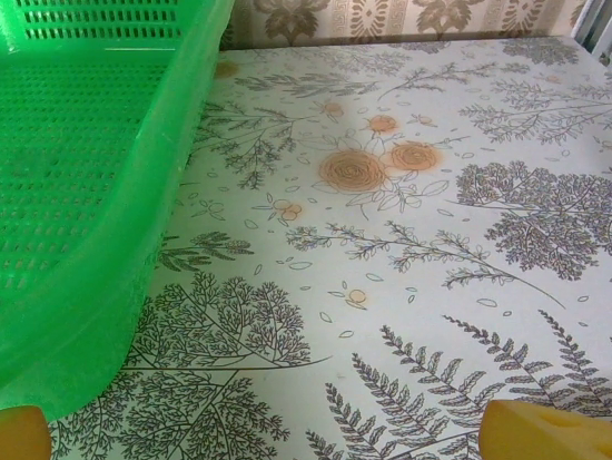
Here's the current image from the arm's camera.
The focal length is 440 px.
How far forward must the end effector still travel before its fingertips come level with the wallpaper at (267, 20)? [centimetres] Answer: Around 38.0 cm to go.
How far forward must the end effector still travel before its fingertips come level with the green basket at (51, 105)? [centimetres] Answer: Around 26.6 cm to go.
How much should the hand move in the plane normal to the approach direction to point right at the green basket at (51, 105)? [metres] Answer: It's 0.151 m to the left and 0.041 m up in the gripper's frame.
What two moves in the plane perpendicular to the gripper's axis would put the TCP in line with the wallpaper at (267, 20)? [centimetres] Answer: Aligning the claw with the wallpaper at (267, 20) in the end effector's frame takes 1.0 cm to the right and 10.3 cm up.
